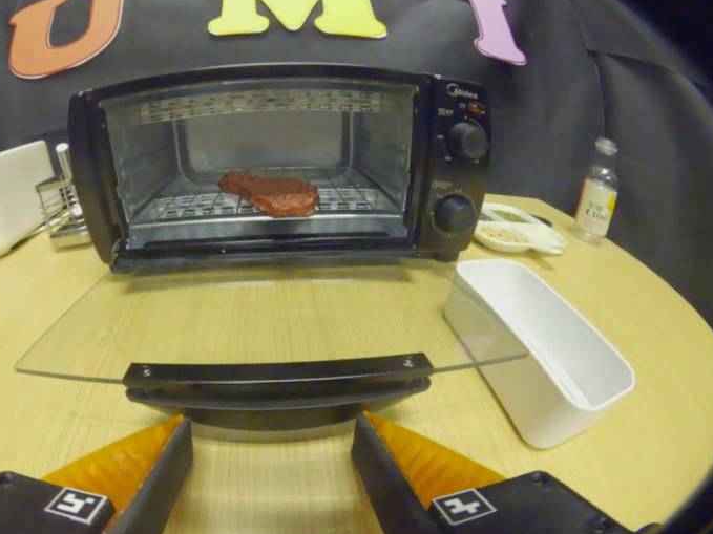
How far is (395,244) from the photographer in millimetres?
298

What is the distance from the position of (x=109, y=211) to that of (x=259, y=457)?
0.236 metres

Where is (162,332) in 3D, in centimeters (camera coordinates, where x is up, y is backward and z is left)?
(-5.0, -20.2, 13.0)

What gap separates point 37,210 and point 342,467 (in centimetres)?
56.3

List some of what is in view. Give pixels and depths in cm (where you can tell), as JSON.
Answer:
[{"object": "wire rack", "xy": [228, 207]}, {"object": "toaster oven door", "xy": [269, 325], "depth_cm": 22.4}, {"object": "small bottle", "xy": [596, 193]}, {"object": "white rectangular tub", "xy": [547, 353]}]

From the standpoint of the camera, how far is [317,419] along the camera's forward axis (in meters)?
0.132

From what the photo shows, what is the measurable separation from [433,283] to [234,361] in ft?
0.609

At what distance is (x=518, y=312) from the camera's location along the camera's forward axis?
247 millimetres

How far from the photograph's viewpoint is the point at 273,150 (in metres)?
0.416

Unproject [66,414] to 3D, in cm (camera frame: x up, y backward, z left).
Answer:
(-9.6, -12.5, 16.0)

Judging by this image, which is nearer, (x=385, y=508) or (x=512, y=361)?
(x=385, y=508)

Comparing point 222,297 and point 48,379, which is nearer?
point 48,379

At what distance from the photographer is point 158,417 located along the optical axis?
14.3cm

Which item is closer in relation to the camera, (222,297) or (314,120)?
(222,297)

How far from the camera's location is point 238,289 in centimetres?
26.0

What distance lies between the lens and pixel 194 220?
0.846ft

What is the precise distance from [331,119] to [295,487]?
1.401 feet

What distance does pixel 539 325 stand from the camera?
22.6 cm
